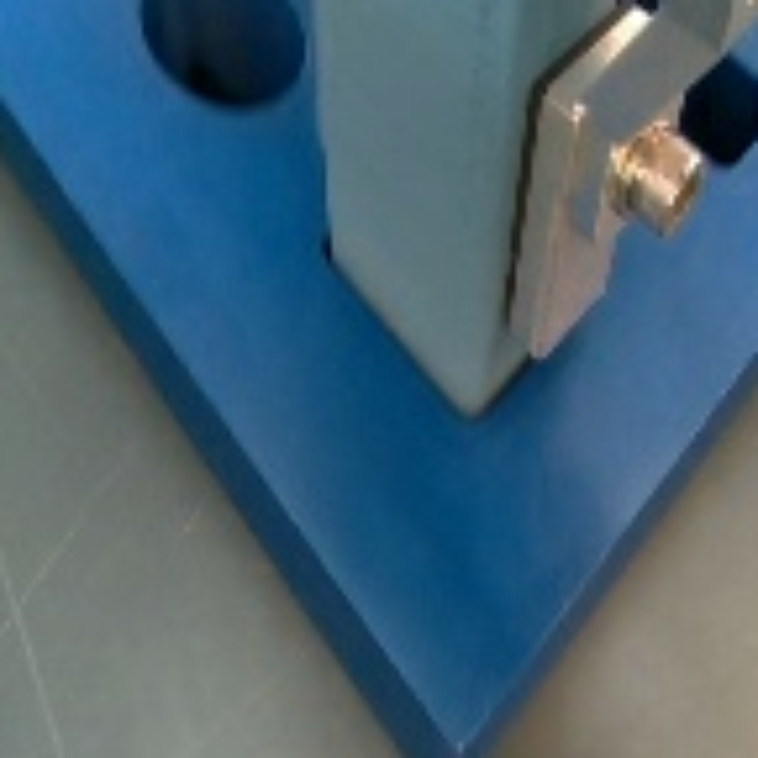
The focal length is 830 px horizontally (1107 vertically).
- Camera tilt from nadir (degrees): 30°
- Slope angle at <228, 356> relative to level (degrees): 1°
